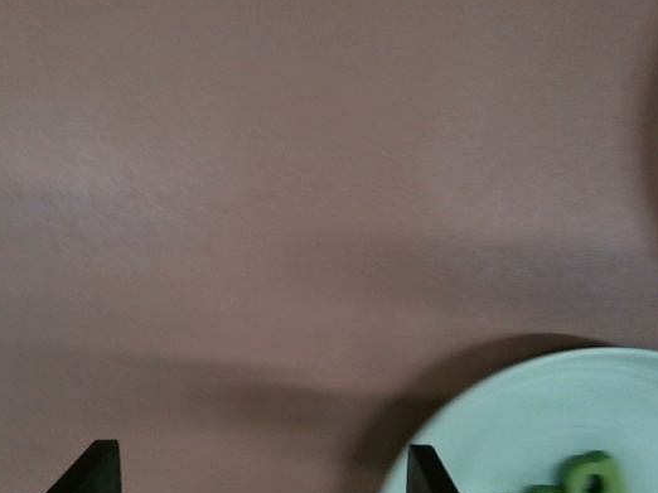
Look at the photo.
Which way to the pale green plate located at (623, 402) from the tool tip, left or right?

Looks like right.

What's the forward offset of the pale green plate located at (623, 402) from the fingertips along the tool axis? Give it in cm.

5.4 cm forward.

